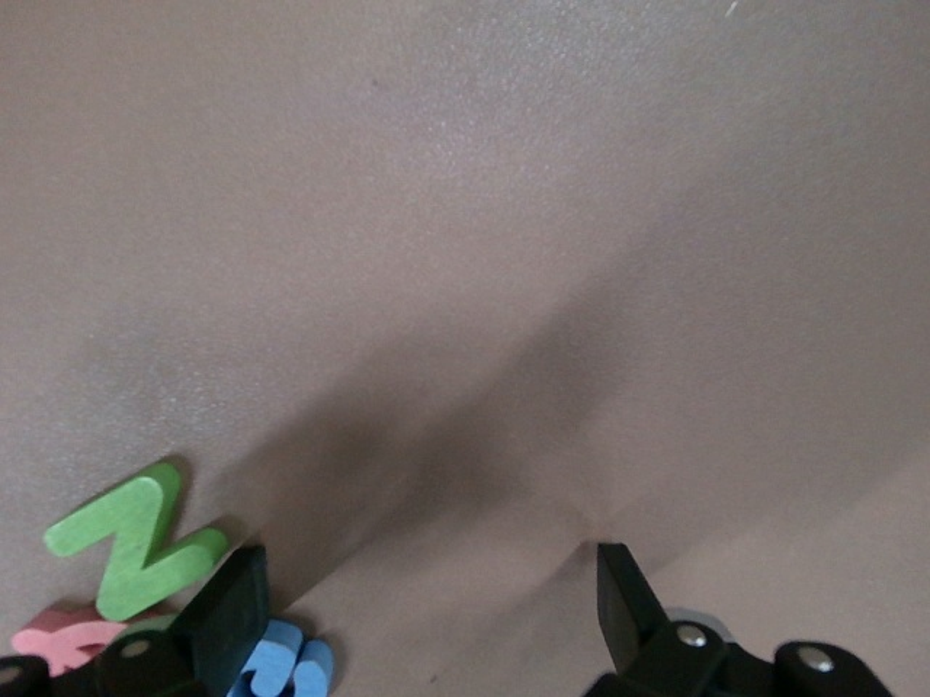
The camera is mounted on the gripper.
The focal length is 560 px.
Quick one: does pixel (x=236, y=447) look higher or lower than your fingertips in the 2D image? Higher.
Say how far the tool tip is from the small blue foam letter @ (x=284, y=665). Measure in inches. 1.8 in.
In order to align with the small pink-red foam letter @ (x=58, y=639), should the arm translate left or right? Left.
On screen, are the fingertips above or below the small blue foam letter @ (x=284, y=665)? Above.
